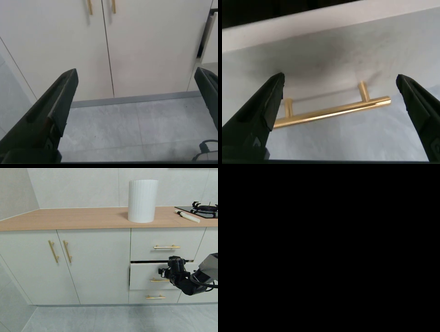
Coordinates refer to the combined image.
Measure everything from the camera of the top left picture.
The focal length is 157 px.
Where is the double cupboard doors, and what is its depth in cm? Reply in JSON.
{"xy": [116, 39], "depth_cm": 65.2}
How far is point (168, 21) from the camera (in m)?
0.62
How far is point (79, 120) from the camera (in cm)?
89.1
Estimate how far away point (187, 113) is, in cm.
89.7
